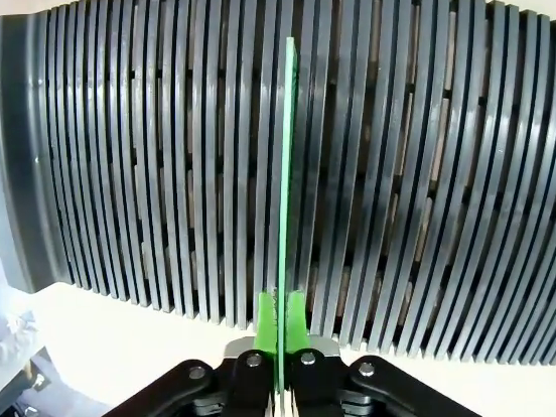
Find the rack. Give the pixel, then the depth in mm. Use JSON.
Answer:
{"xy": [115, 169], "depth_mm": 178}

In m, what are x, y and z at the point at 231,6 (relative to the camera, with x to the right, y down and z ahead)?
(-0.020, -0.087, 0.140)

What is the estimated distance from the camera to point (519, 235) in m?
0.145

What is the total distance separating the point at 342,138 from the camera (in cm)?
14.8

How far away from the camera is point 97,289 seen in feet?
0.696

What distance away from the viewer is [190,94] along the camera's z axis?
16.0cm

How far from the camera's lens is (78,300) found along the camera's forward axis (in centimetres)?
25.2

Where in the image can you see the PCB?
[285, 166]

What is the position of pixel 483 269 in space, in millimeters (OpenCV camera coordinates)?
(97, 28, 152)

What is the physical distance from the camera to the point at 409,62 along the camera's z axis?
13.4 cm

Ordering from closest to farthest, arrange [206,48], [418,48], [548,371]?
[418,48] < [206,48] < [548,371]

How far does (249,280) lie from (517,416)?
0.716 feet

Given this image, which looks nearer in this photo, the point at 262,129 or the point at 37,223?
the point at 262,129

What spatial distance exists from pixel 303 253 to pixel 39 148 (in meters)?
0.166

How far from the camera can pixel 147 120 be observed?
0.540 feet

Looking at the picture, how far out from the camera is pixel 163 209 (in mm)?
183

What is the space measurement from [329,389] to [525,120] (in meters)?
0.130

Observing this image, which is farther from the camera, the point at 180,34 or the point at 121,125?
the point at 121,125

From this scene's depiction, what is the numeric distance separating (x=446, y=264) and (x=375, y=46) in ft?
0.341
